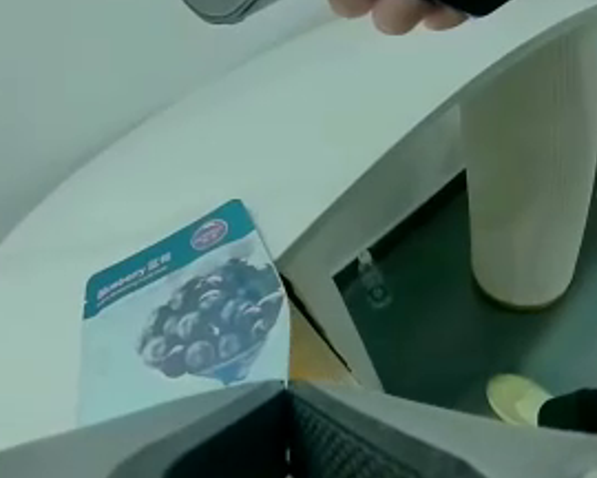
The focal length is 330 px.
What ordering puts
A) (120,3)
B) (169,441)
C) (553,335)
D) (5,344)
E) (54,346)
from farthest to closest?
(553,335), (120,3), (5,344), (54,346), (169,441)

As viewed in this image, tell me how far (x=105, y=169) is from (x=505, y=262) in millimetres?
865

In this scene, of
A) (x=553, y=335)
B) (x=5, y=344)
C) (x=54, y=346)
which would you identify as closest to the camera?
(x=54, y=346)

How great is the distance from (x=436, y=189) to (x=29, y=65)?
1105 millimetres

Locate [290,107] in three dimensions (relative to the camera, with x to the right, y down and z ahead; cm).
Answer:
(-0.7, -12.8, 30.9)

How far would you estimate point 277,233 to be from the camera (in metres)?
0.17

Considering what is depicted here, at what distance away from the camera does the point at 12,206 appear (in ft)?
1.69

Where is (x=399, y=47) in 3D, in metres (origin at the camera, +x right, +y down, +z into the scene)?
(0.115, -0.213, 0.333)

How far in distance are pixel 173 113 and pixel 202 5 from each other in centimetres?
48.0

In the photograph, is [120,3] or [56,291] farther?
[120,3]

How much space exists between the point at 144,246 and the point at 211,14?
168mm

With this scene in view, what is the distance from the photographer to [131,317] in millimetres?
166

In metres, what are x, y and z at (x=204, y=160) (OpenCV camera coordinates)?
(-0.085, -0.071, 0.290)

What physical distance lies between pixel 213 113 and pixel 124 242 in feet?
0.76

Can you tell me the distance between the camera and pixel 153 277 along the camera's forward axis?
0.601 ft

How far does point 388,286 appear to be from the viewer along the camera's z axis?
100.2cm

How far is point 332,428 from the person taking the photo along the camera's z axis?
84 millimetres

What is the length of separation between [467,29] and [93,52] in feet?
1.93

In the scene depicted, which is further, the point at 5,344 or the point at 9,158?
the point at 9,158

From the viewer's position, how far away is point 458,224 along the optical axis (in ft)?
3.45

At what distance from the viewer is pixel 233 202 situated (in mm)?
211

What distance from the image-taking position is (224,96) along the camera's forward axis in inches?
17.64
